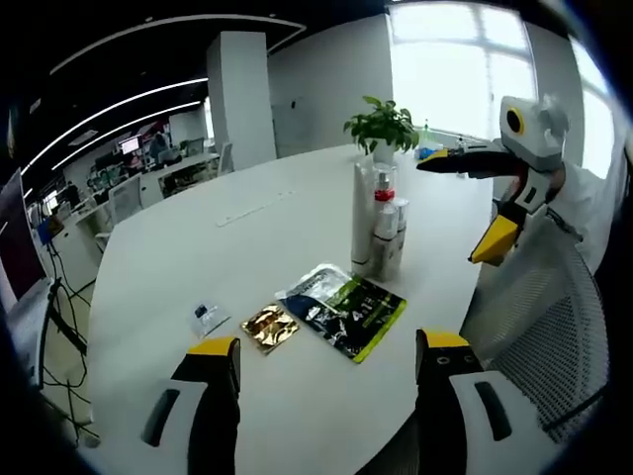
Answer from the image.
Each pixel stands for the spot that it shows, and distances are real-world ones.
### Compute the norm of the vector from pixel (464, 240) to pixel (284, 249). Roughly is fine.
approx. 40 cm

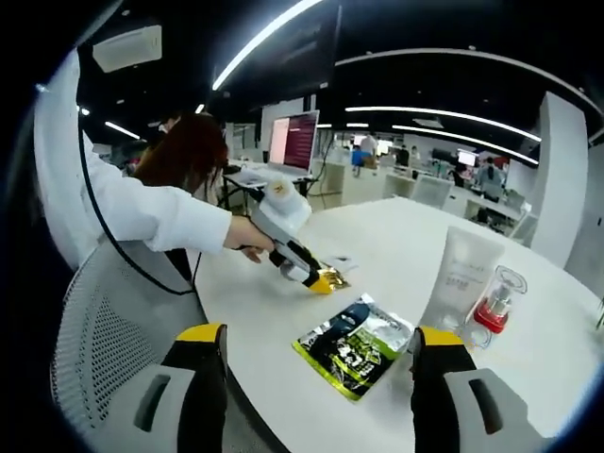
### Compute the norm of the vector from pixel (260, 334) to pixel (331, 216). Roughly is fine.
approx. 52 cm

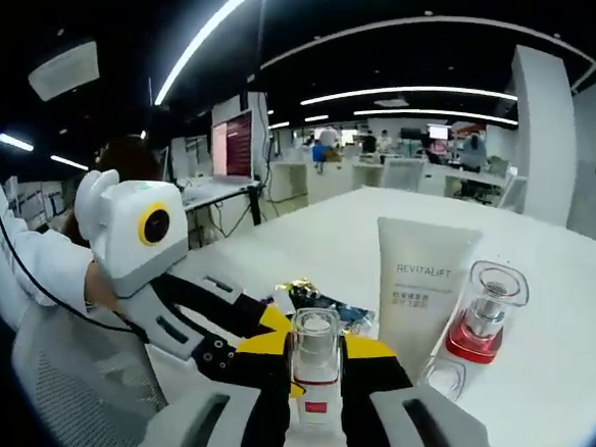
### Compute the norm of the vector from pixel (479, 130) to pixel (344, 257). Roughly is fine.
approx. 582 cm

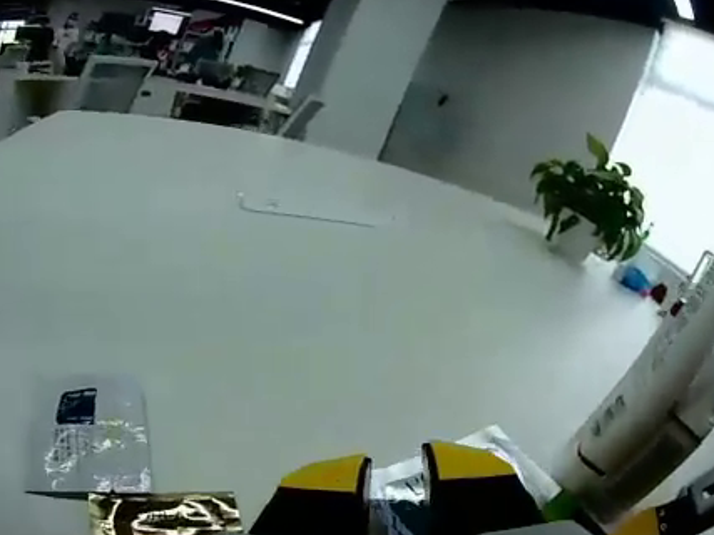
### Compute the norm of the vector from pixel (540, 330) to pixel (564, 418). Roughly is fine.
approx. 15 cm

